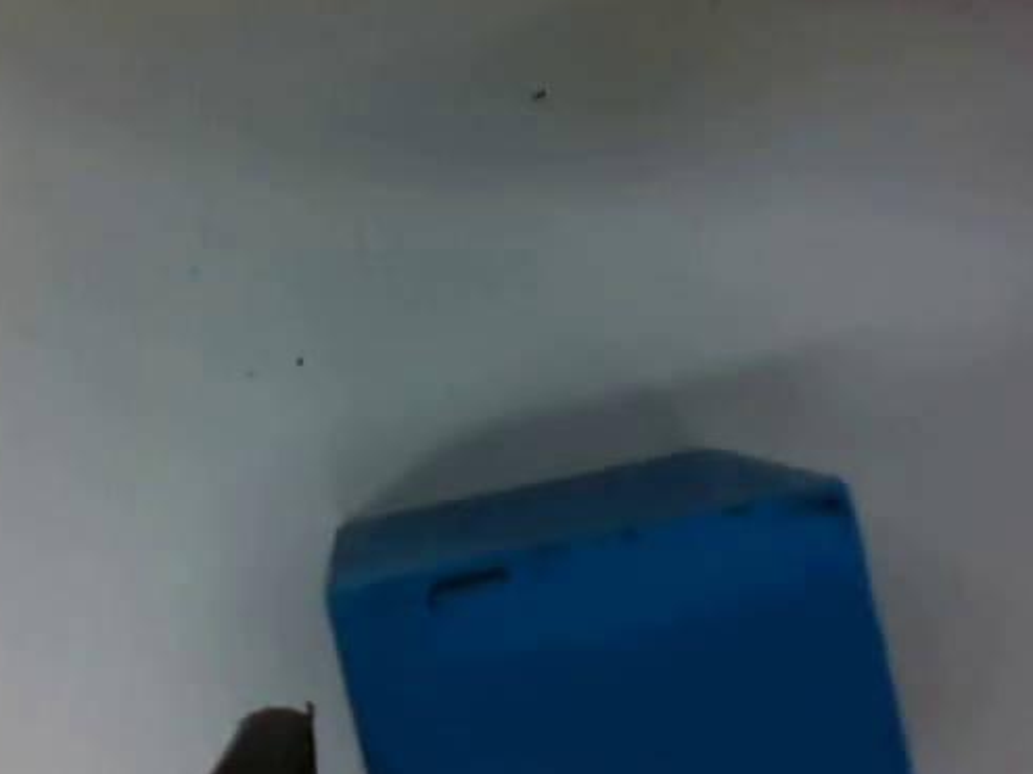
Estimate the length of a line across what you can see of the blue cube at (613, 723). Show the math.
Physical span ≈ 4.9 cm
Edges: (367, 773), (888, 669)
Span in pixels = √((888 − 367)² + (773 − 669)²) = 531 px
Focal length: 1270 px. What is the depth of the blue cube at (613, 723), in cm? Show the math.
Depth = focal length × physical span ÷ span in pixels = 1270 × 4.9 ÷ 531 = 11.7 cm
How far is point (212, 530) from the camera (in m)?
0.17
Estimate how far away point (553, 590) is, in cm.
11.8
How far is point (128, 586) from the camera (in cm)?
16.6
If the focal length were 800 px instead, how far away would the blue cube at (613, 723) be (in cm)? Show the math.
Depth = focal length × physical span ÷ span in pixels = 800 × 4.9 ÷ 531 = 7.4 cm
